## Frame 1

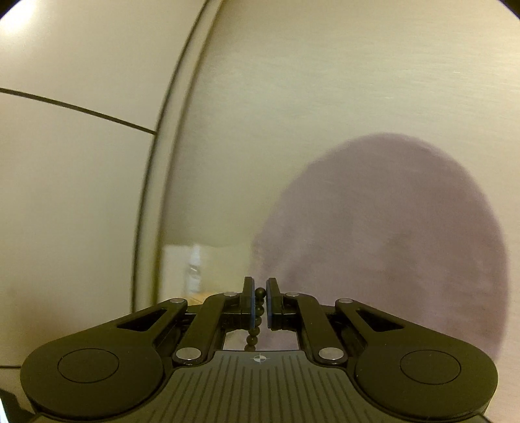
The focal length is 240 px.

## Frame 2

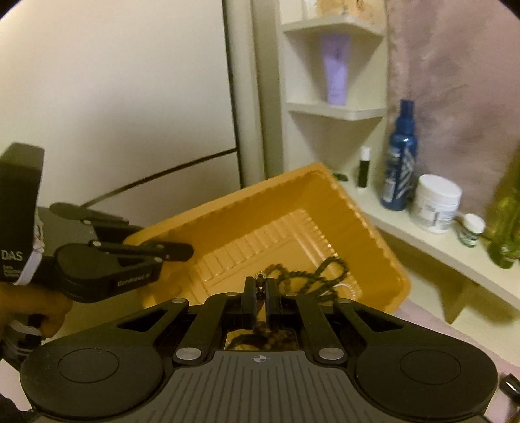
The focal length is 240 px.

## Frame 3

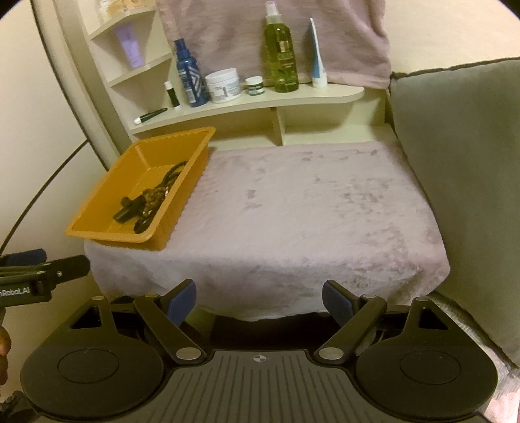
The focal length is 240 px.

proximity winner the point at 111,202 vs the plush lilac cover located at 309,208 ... The plush lilac cover located at 309,208
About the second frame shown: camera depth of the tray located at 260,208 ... 29 centimeters
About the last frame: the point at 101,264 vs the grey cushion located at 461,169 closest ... The grey cushion located at 461,169
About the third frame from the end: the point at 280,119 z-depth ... 45 centimeters
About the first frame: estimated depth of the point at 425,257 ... 26 centimeters
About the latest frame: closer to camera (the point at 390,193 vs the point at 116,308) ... The point at 116,308
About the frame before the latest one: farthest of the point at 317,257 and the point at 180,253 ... The point at 317,257
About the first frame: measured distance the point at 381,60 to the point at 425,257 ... 35 centimeters
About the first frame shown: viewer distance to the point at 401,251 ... 28 centimeters
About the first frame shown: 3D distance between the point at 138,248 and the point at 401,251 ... 59 centimeters
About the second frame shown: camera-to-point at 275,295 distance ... 10 centimeters
